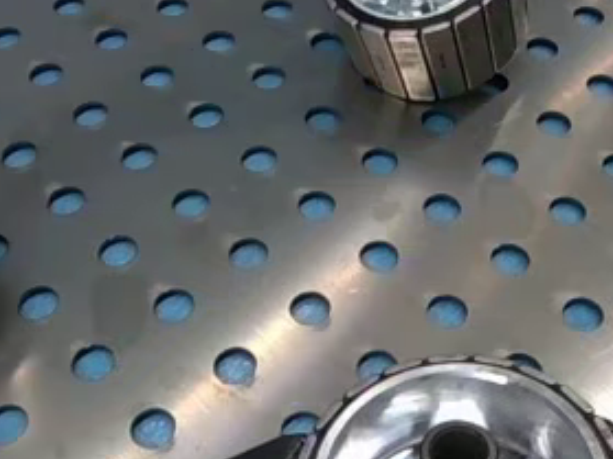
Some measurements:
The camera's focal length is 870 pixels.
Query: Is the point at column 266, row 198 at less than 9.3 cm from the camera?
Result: No
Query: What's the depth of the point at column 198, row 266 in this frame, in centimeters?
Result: 14.0 cm
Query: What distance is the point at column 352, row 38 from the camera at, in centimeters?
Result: 16.0 cm
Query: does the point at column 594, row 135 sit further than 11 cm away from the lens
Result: Yes
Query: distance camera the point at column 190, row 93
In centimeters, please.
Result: 16.6 cm
